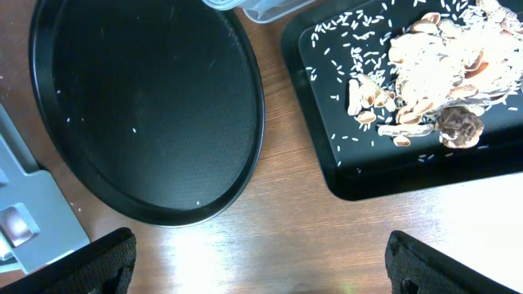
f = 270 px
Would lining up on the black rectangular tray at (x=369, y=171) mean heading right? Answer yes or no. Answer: Yes
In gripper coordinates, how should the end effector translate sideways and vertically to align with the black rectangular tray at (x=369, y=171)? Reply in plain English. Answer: Aligning the claw with the black rectangular tray at (x=369, y=171) in the gripper's frame takes 12.1 centimeters to the right and 7.6 centimeters down.
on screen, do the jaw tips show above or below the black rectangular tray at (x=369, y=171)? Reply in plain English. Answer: In the picture, the jaw tips are below the black rectangular tray at (x=369, y=171).
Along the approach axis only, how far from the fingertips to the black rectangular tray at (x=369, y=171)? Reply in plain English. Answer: The along-axis distance from the fingertips to the black rectangular tray at (x=369, y=171) works out to 18.3 centimeters.
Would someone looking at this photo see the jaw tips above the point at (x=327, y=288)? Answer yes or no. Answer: Yes.
